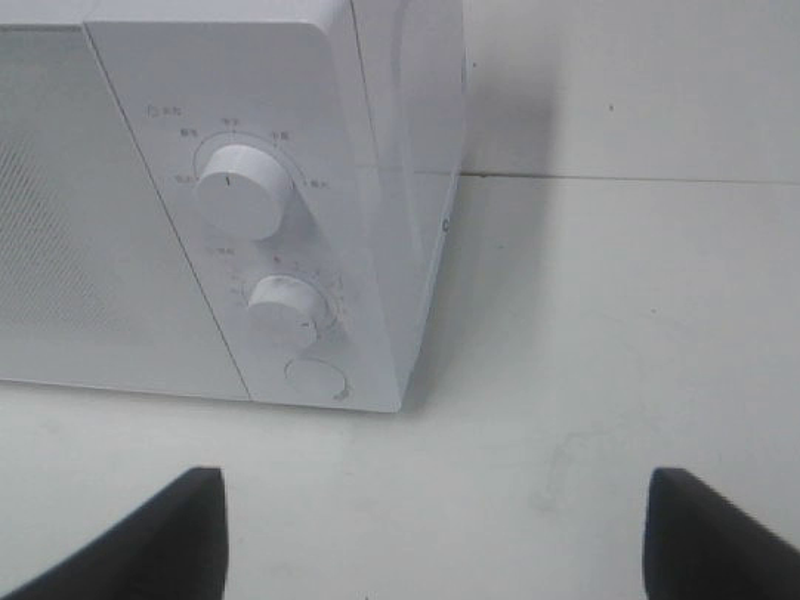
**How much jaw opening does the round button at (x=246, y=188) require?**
3.5 centimeters

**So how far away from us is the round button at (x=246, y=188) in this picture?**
29.8 centimeters

